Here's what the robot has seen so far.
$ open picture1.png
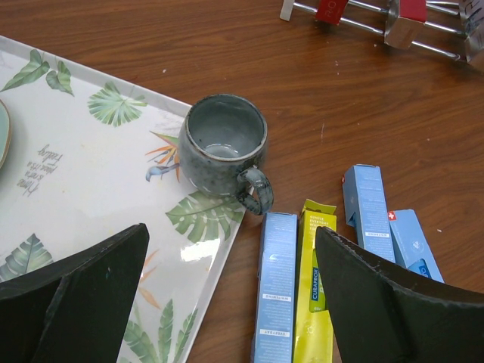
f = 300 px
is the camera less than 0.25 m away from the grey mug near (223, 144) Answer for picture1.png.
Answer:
No.
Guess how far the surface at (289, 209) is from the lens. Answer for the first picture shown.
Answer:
0.354 m.
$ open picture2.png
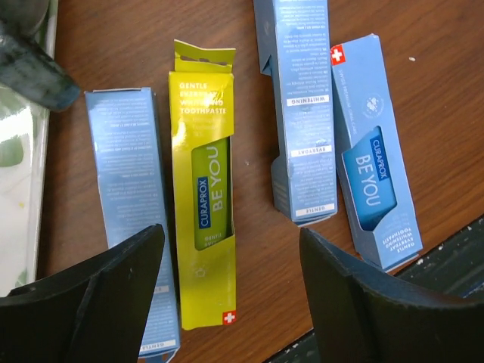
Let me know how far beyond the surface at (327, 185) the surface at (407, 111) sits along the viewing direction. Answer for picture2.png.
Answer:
0.046 m.
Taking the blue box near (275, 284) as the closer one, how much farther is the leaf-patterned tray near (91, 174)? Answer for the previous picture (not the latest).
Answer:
0.057 m.
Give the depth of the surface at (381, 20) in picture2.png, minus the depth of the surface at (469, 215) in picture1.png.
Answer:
-0.167 m.
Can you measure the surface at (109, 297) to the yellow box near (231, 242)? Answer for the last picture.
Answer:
0.101 m.
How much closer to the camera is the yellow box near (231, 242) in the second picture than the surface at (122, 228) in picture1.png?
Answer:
0.131 m.
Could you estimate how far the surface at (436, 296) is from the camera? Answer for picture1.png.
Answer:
0.065 m.
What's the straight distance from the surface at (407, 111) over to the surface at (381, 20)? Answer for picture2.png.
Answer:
0.072 m.
